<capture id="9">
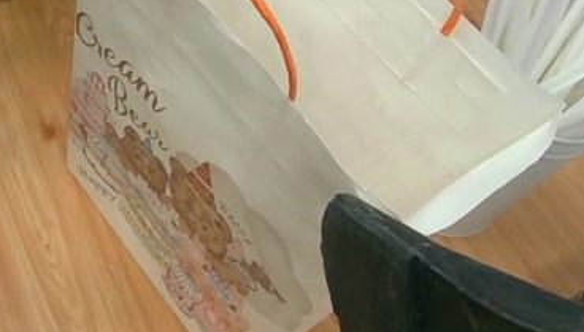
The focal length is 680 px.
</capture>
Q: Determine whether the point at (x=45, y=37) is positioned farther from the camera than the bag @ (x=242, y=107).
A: yes
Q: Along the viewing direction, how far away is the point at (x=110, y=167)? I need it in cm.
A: 46.0
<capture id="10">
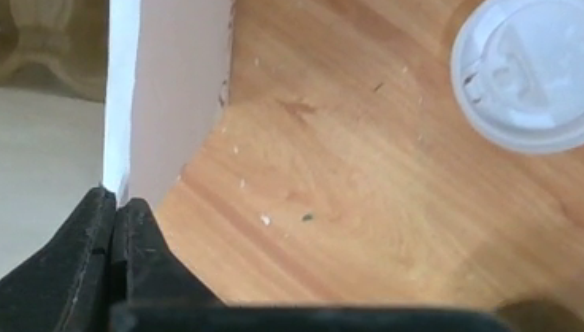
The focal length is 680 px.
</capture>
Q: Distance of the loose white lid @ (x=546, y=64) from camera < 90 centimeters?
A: yes
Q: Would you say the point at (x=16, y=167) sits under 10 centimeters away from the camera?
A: no
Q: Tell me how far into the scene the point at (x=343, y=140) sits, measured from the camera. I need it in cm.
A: 41.4
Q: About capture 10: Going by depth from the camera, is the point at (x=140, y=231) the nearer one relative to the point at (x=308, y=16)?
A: yes
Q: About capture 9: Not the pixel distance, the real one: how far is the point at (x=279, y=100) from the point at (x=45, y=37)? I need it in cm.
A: 37.8
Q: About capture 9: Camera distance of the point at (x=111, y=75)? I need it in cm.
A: 38.0
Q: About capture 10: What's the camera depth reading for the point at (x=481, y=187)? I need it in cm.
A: 41.8
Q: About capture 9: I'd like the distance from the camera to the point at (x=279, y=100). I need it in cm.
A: 28.4
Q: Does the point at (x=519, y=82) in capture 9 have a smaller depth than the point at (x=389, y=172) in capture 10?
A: yes
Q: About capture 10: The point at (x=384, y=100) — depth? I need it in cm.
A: 40.7
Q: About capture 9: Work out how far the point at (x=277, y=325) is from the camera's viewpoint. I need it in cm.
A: 38.1
